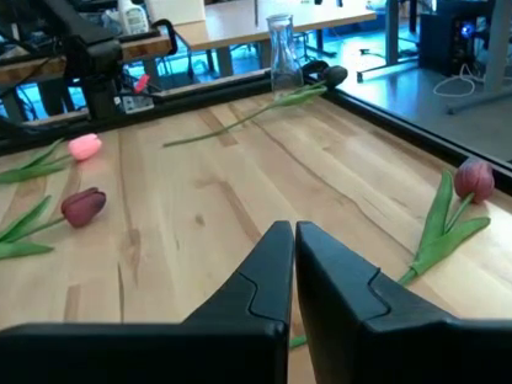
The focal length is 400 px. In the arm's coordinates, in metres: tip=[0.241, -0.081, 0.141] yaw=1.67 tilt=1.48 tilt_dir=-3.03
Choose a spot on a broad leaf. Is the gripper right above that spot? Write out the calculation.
Broad leaf: at (20, 225)
Spot straight below the gripper: below the picture
Offset right in the picture ≈ -0.290 m
Offset up in the picture ≈ 0.272 m
Picture right, in the arm's axes = (cos(yaw), sin(yaw)) = (cos(1.67), sin(1.67)) = (-0.099, 0.995)
Picture up, in the arm's axes = (-sin(yaw), cos(yaw)) = (-0.995, -0.099)
Move = offset right · picture right + offset up · picture up = -0.290 · (-0.099, 0.995) + 0.272 · (-0.995, -0.099) = (-0.242, -0.315) m
Target = tip + move = (0.241, -0.081) + (-0.242, -0.315) = (-0.001, -0.396) m
Distance to move = √((-0.242)² + (-0.315)²) = 0.397 m
Lined up (within 0.02 m)? 0.397 ≥ 0.02, so no
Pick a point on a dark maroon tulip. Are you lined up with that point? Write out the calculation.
Dark maroon tulip: at (83, 206)
Spot straight below the gripper: below the picture
Offset right in the picture ≈ -0.217 m
Offset up in the picture ≈ 0.276 m
Picture right, in the arm's axes = (cos(yaw), sin(yaw)) = (cos(1.67), sin(1.67)) = (-0.099, 0.995)
Picture up, in the arm's axes = (-sin(yaw), cos(yaw)) = (-0.995, -0.099)
Move = offset right · picture right + offset up · picture up = -0.217 · (-0.099, 0.995) + 0.276 · (-0.995, -0.099) = (-0.253, -0.243) m
Target = tip + move = (0.241, -0.081) + (-0.253, -0.243) = (-0.012, -0.324) m
Distance to move = √((-0.253)² + (-0.243)²) = 0.351 m
Lined up (within 0.02 m)? 0.351 ≥ 0.02, so no
